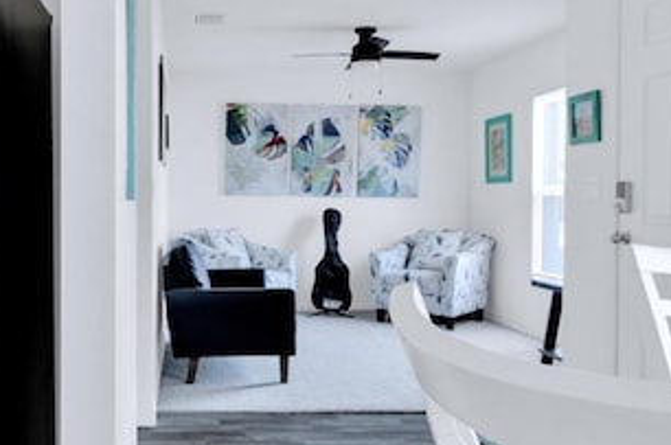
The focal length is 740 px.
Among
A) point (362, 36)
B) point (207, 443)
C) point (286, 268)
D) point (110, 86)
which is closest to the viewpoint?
point (110, 86)

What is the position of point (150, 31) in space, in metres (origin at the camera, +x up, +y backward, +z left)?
(0.83, -3.13, 0.80)

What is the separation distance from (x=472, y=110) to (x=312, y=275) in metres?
2.30

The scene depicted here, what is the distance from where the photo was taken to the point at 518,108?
22.2 feet

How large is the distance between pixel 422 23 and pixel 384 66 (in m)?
1.75

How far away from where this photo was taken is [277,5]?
4861 mm

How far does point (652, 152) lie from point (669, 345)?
1954mm

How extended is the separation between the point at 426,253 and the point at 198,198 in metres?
2.24

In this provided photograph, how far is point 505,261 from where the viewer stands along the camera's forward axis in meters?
6.99

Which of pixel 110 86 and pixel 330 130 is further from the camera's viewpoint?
pixel 330 130

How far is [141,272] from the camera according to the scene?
3.66m

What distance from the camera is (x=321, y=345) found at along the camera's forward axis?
5778 mm

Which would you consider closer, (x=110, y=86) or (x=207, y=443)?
(x=110, y=86)

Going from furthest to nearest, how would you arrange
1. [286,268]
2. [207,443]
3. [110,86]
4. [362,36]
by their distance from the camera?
[286,268] > [362,36] > [207,443] > [110,86]

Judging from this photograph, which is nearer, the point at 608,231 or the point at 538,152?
the point at 608,231

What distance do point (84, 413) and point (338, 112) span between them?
6.22 m

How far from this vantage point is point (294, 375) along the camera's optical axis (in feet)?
15.6

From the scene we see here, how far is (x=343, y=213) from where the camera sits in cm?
763

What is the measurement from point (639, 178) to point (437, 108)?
4.43 meters

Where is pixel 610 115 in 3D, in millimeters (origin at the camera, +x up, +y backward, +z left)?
(495, -3716, -1227)

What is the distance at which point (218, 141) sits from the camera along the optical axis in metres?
7.34

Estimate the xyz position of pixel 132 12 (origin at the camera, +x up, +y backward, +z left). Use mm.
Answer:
(623, -2121, 599)

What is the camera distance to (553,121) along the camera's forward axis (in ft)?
20.9
